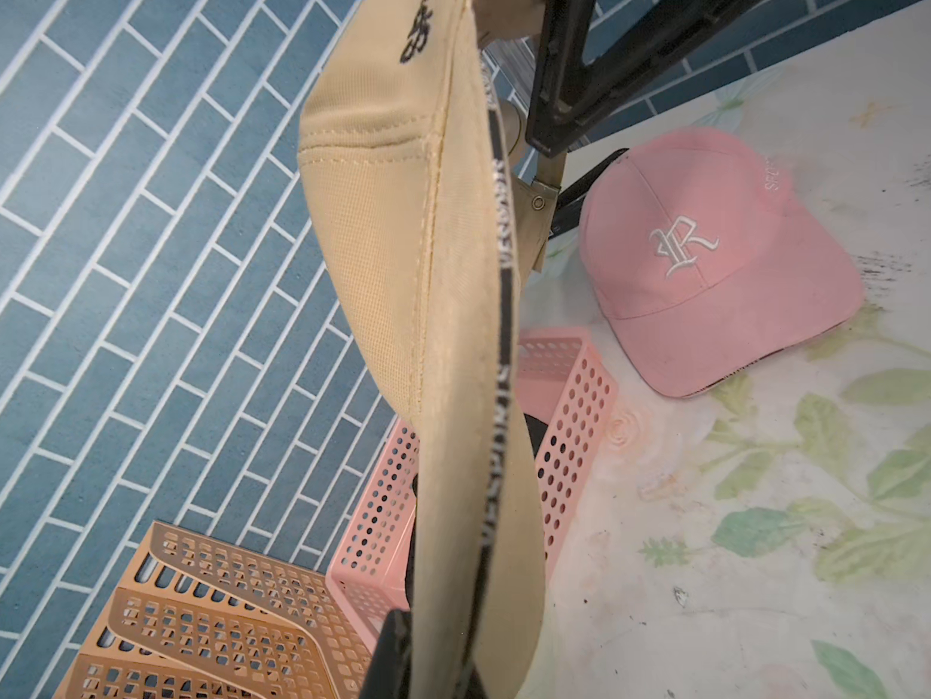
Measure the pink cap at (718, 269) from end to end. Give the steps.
Real size: about 20.3 cm
Opposite edges: (654, 140), (762, 356)
Size in the image = sqrt((762 - 654)^2 + (356 - 140)^2) = 241 px
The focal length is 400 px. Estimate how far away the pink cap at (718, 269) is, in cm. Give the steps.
Depth = focal length * real size / size in the image = 400 * 20.3 / 241 = 33.7 cm
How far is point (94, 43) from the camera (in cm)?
40.7
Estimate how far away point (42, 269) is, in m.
0.400
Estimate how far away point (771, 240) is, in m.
0.326
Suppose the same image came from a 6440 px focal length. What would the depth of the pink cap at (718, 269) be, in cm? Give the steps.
Depth = focal length * real size / size in the image = 6440 * 20.3 / 241 = 542.5 cm
